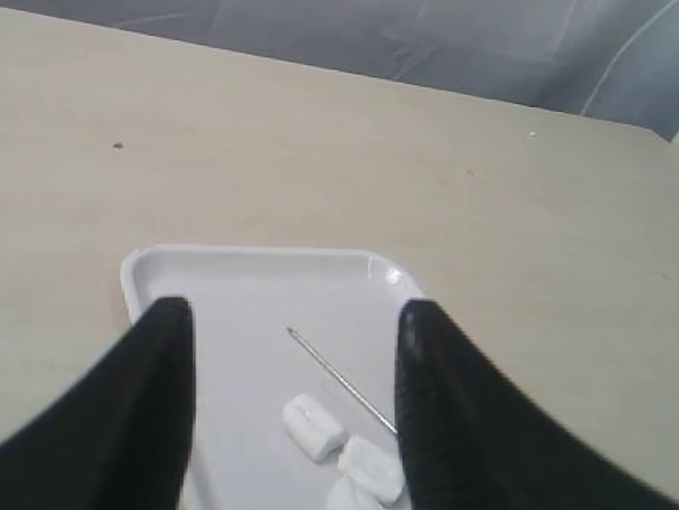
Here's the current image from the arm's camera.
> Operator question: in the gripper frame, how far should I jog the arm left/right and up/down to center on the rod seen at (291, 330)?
0.2 centimeters to the left, 17.0 centimeters down
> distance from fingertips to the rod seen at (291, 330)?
about 30.8 centimeters
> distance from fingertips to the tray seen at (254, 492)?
about 23.5 centimeters
